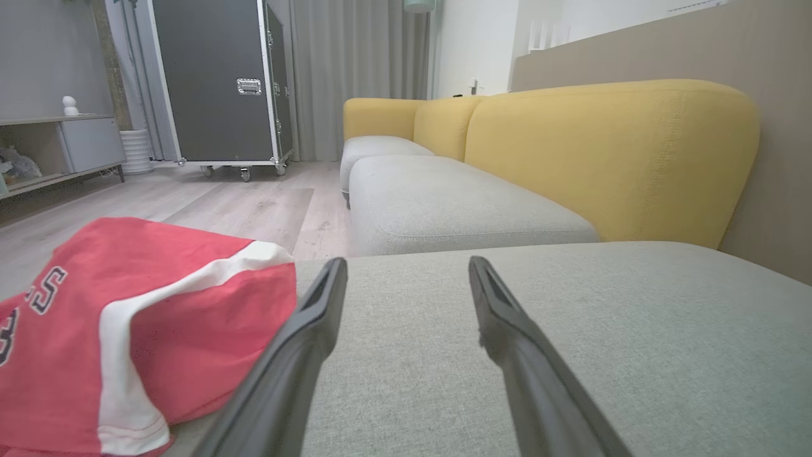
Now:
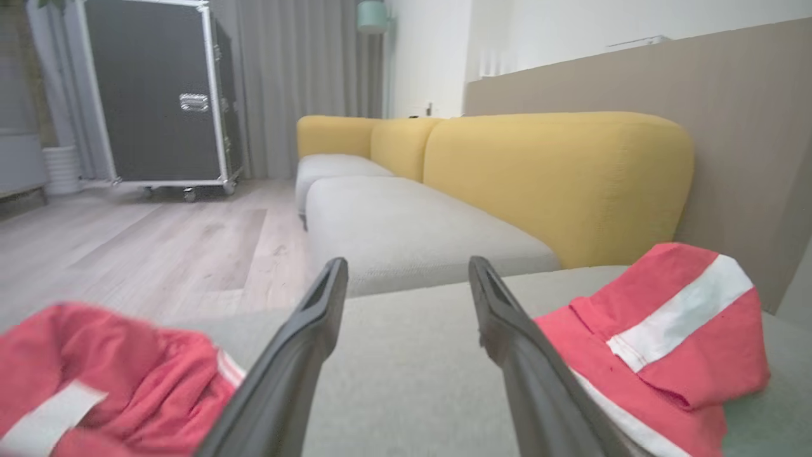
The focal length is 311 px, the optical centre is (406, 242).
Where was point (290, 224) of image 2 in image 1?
[334, 202]
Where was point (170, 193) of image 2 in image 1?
[229, 172]
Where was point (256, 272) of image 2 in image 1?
[302, 244]
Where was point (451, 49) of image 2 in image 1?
[499, 23]
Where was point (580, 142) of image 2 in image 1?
[630, 111]
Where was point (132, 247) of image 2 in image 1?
[196, 219]
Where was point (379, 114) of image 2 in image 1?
[424, 94]
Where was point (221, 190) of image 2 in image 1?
[273, 170]
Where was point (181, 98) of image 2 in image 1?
[238, 82]
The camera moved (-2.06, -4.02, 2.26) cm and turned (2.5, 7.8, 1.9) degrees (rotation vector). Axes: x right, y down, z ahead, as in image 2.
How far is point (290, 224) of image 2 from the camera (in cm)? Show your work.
Match in image 1: (334, 202)
Lens distortion: small
Corrected for the turn = (334, 202) rotated by (-2.5, -7.8, -1.9) degrees = (287, 218)
Shift in y = 218 − 224 = -6 px, too small to triangulate
Estimated depth ≈ 189.3 cm
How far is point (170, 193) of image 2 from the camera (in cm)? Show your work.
Match in image 1: (229, 172)
Lens distortion: small
Corrected for the turn = (229, 172) rotated by (-2.5, -7.8, -1.9) degrees = (168, 187)
Shift in y = 187 − 193 = -6 px, too small to triangulate
Estimated depth ≈ 242.8 cm
